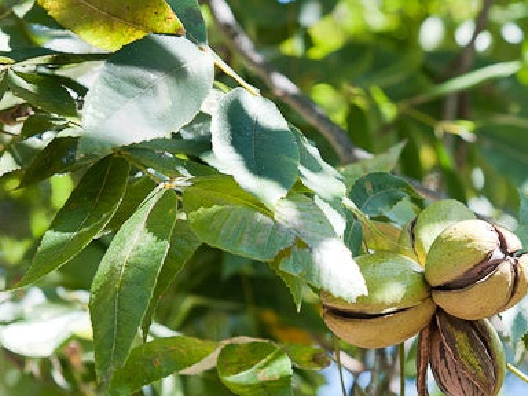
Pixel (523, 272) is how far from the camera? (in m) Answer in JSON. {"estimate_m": 0.633}
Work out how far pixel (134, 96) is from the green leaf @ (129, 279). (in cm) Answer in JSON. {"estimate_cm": 7.2}
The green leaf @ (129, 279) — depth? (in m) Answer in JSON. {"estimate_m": 0.596}
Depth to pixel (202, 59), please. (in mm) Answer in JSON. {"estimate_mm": 623}
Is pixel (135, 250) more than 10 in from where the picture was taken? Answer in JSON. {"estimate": true}
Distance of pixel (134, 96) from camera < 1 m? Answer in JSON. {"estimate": true}
